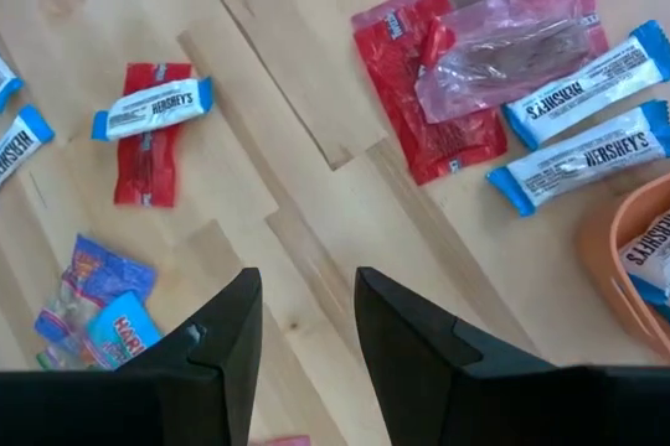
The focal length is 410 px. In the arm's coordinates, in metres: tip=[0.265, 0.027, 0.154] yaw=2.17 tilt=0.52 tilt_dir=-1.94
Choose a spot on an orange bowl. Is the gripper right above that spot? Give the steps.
Orange bowl: pixel (642, 253)
Going straight down, the gripper lands at: (375, 264)
Error right in the image ≈ 0.137 m
Error up in the image ≈ 0.008 m
Image right, in the arm's axes = (cos(yaw), sin(yaw)) = (cos(2.17), sin(2.17)) = (-0.564, 0.826)
Image up, in the arm's axes = (-sin(yaw), cos(yaw)) = (-0.826, -0.564)
Move = error right · image right + error up · image up = 0.137 · (-0.564, 0.826) + 0.008 · (-0.826, -0.564) = (-0.084, 0.109) m
New position = tip + move = (0.265, 0.027) + (-0.084, 0.109) = (0.181, 0.136) m
Length of the move = √((-0.084)² + 0.109²) = 0.138 m
Lined up (within 0.02 m)? 0.138 ≥ 0.02, so no
